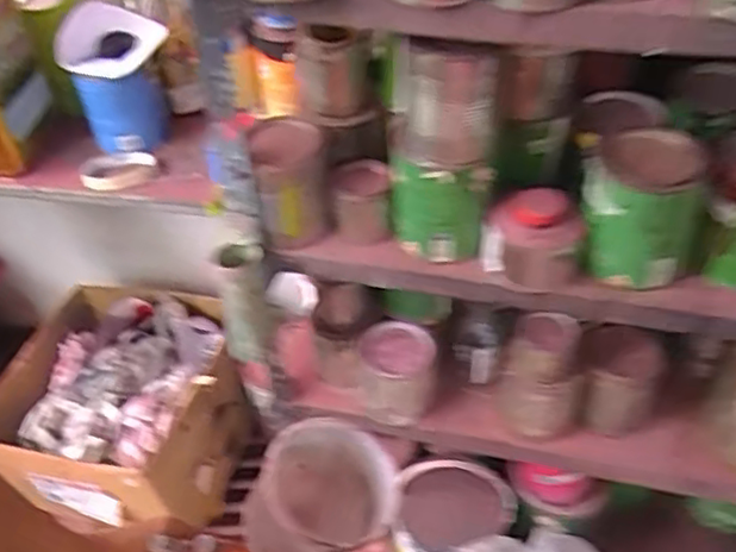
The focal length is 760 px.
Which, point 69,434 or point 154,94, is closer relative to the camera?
point 154,94

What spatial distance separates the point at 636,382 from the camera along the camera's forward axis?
3.006 ft

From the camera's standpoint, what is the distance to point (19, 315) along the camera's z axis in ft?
5.472

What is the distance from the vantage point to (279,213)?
0.818m

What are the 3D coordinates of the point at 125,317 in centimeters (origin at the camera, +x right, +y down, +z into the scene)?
(-46.5, 7.9, 145.2)

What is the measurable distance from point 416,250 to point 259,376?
1.807 feet

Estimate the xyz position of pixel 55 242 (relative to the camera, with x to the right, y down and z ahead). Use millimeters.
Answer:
(-618, -67, 1494)

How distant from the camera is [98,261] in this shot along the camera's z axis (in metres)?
1.565

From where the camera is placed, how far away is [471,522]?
1179mm

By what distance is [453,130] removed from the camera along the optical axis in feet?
2.353

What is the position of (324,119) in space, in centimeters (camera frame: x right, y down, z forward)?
(-4.8, -17.2, 82.9)

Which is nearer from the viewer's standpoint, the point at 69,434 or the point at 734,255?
the point at 734,255

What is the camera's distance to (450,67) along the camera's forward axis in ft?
2.248

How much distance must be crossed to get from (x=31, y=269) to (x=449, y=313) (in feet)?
3.090

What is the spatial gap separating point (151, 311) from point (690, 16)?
1119 mm

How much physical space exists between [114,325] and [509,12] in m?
1.084

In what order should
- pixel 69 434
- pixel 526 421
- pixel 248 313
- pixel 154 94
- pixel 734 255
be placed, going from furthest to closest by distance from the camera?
pixel 69 434 > pixel 154 94 > pixel 526 421 > pixel 248 313 > pixel 734 255

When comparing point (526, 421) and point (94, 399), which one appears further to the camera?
point (94, 399)

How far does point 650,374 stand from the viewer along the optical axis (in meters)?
0.914

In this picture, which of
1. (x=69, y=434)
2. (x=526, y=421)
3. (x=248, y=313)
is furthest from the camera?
(x=69, y=434)

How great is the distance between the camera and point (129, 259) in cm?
160.7

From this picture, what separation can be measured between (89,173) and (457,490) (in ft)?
2.336

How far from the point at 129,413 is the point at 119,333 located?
0.221 m
